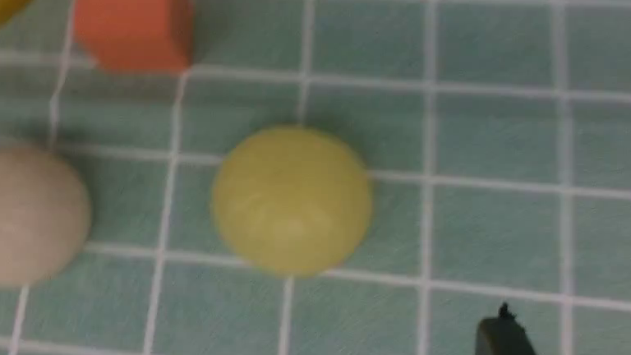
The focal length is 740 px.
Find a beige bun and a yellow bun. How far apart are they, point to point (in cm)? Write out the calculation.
Beige bun: at (11, 216), depth ≈ 25.4 cm
Yellow bun: at (292, 199), depth ≈ 24.2 cm
Offset across the image ≈ 9.5 cm
Depth offset = 25.4 - 24.2 = 1.2 cm
Distance = sqrt(offset across the image^2 + depth offset^2) = sqrt(9.5^2 + 1.2^2) = 9.6 cm
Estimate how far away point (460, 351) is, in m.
0.26
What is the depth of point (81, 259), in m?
0.28
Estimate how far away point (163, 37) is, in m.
0.27
